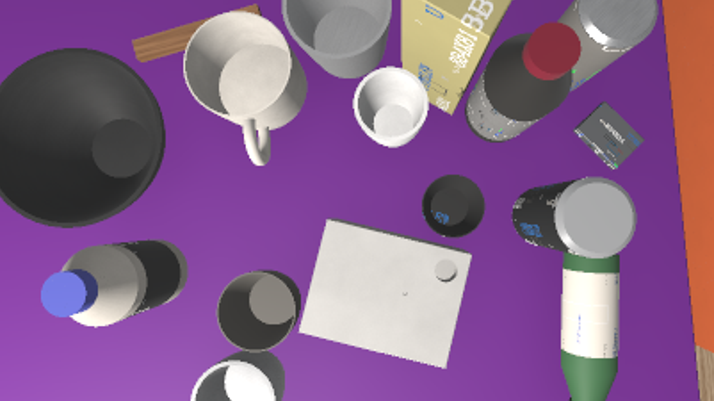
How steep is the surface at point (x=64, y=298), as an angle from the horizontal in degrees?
0 deg
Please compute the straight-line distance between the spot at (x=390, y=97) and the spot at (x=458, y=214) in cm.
12.2 cm
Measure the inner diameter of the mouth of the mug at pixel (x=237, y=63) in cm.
8.1 cm
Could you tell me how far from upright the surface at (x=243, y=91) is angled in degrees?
90 deg
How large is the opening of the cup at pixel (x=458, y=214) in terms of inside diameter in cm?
5.1 cm
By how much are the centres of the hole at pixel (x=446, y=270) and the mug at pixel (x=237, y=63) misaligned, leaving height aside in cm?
23.1 cm
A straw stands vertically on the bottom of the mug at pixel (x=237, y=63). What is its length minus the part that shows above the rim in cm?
6.6 cm
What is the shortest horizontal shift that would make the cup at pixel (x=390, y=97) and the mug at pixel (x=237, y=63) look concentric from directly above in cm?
12.6 cm
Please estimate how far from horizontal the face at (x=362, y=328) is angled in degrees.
0 deg
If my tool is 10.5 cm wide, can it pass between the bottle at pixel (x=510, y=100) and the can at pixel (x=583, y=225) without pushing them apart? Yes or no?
no
